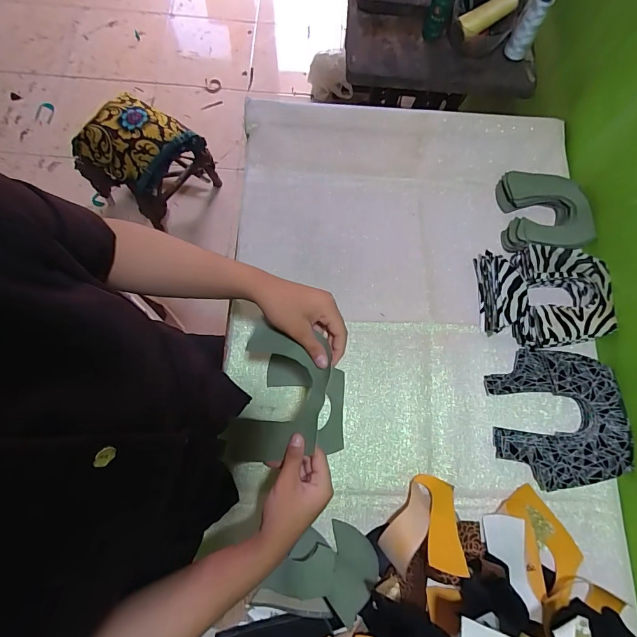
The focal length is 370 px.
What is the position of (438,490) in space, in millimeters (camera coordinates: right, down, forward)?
(170, 243, 517)

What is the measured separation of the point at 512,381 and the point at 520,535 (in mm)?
211

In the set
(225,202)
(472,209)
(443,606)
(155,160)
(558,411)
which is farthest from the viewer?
(225,202)

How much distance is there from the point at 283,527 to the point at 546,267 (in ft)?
1.763

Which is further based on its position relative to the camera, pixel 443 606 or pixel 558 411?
pixel 558 411

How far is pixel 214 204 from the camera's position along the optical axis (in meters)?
1.566

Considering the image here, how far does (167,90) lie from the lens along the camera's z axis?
5.464 feet

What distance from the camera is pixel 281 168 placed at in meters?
0.675

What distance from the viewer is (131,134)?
1.125 metres

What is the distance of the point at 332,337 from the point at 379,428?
0.731 feet

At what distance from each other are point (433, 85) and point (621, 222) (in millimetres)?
451

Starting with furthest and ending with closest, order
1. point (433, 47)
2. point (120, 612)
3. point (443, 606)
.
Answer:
point (433, 47)
point (443, 606)
point (120, 612)

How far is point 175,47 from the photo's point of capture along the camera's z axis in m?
1.777

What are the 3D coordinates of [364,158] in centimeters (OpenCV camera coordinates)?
(8.5, -29.8, 68.2)

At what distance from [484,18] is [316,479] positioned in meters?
0.891

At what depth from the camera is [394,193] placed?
26.57 inches

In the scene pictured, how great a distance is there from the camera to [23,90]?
1659mm

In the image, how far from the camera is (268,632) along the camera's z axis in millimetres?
476

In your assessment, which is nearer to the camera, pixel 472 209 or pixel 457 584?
pixel 457 584

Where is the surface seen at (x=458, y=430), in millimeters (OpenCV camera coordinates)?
(214, 171, 556)

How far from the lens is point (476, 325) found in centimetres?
60.4

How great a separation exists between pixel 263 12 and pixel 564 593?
7.624 feet
